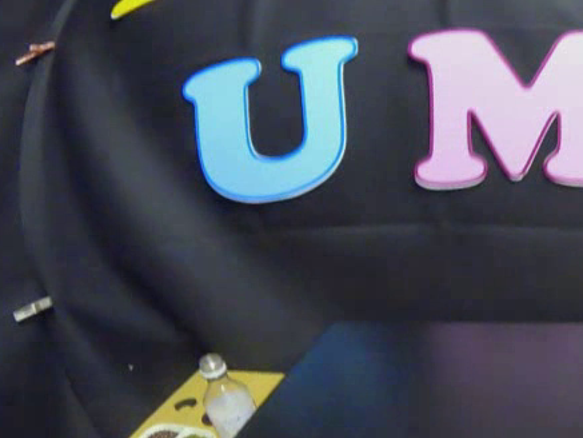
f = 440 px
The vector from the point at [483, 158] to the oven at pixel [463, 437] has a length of 55.6 centimetres.
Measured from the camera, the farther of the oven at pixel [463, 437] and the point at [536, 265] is the point at [536, 265].
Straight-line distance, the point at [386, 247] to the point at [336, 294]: 13.8 centimetres.
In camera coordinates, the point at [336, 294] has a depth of 79.5 centimetres.
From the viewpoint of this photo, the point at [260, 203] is 83.0 centimetres away.
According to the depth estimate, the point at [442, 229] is 70.0 centimetres from the camera.
